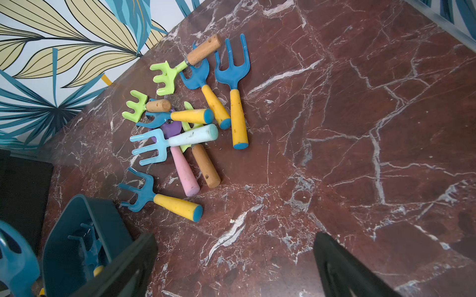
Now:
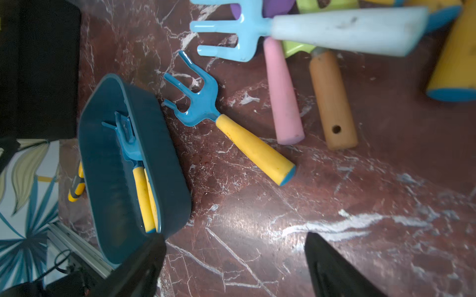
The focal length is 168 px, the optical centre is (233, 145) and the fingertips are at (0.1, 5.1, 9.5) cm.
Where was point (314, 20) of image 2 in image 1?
[181, 136]
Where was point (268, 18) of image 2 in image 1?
[167, 139]
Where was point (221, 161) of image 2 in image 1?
[163, 227]
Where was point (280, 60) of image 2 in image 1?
[179, 154]
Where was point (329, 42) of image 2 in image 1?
[190, 142]
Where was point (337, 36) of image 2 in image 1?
[191, 140]
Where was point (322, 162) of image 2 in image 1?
[214, 197]
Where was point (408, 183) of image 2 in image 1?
[248, 188]
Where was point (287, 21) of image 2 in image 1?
[173, 138]
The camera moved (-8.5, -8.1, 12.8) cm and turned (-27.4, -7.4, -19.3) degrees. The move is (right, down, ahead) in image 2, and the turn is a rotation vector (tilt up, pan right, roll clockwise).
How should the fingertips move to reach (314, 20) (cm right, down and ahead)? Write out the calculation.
Same point in image 1: (181, 136)
Lens distortion: small
With the camera's turn undone = (181, 136) rotated by (27.4, 7.4, 19.3) degrees = (219, 33)
Parallax in x = 219 - 314 = -95 px
Pixels from centre = 219 - 233 = -14 px
Depth = (focal length × move right - pixels from centre × move ahead) / parallax = (168 × (-8.5) - (-14) × 12.8) / (-95) = (-1428 - (-179.2)) / (-95) = -1248.8 / (-95) = 13.1 cm
Right of the camera ≈ 6.4 cm
Down from the camera ≈ -9.2 cm
Offset = (right, down, depth) - fingertips = (6.4, -9.2, 13.1) - (0.1, 5.1, 9.5) = (6.3, -14.3, 3.6) cm
Between the fingers? no
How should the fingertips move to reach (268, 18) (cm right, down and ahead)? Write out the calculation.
Same point in image 1: (167, 139)
Lens distortion: small
With the camera's turn undone = (167, 139) rotated by (27.4, 7.4, 19.3) degrees = (203, 32)
Parallax in x = 203 - 268 = -65 px
Pixels from centre = 203 - 233 = -30 px
Depth = (focal length × move right - pixels from centre × move ahead) / parallax = (168 × (-8.5) - (-30) × 12.8) / (-65) = (-1428 - (-384)) / (-65) = -1044 / (-65) = 16.1 cm
Right of the camera ≈ 3.4 cm
Down from the camera ≈ -11.5 cm
Offset = (right, down, depth) - fingertips = (3.4, -11.5, 16.1) - (0.1, 5.1, 9.5) = (3.3, -16.6, 6.6) cm
Between the fingers? no
